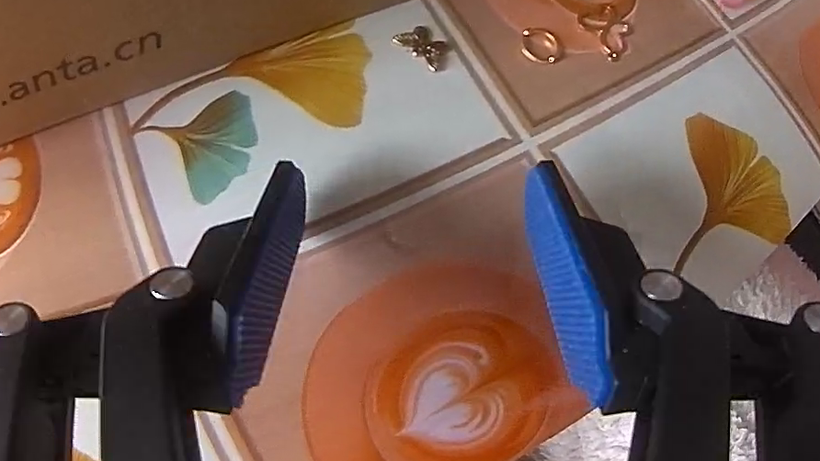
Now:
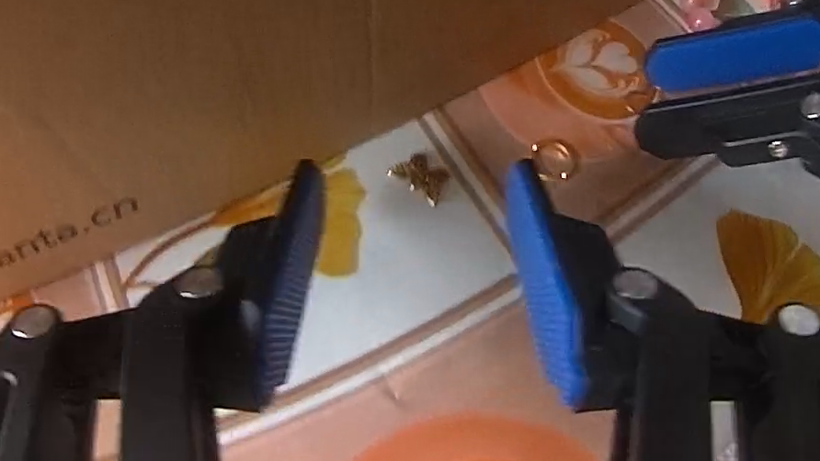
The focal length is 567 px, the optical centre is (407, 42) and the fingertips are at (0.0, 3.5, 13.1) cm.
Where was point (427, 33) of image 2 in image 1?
out of view
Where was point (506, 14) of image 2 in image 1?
out of view
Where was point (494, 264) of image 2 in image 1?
[486, 128]
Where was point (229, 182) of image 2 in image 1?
[253, 29]
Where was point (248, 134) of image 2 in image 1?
out of view
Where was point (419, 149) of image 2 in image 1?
[422, 23]
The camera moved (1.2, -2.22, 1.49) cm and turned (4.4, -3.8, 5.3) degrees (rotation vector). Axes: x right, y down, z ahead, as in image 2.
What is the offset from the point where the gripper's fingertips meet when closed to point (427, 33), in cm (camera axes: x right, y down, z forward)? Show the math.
In image 1: out of view, so can't triangulate
Depth ≈ 12.7 cm
Right of the camera = (x - centre x) × depth / focal length = (427 - 407) × 12.7 / 567 = 0.4 cm
Down from the camera = (y - centre y) × depth / focal length = (33 - 42) × 12.7 / 567 = -0.2 cm
Offset = (right, down, depth) - fingertips = (0.4, -0.2, 12.7) - (0.0, 3.5, 13.1) = (0.4, -3.7, -0.4) cm
Between the fingers? no
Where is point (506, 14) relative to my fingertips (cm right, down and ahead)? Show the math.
In image 1: out of view, so can't triangulate
Depth ≈ 14.1 cm
Right of the camera = (x - centre x) × depth / focal length = (506 - 407) × 14.1 / 567 = 2.5 cm
Down from the camera = (y - centre y) × depth / focal length = (14 - 42) × 14.1 / 567 = -0.7 cm
Offset = (right, down, depth) - fingertips = (2.5, -0.7, 14.1) - (0.0, 3.5, 13.1) = (2.5, -4.2, 1.0) cm
Between the fingers? no
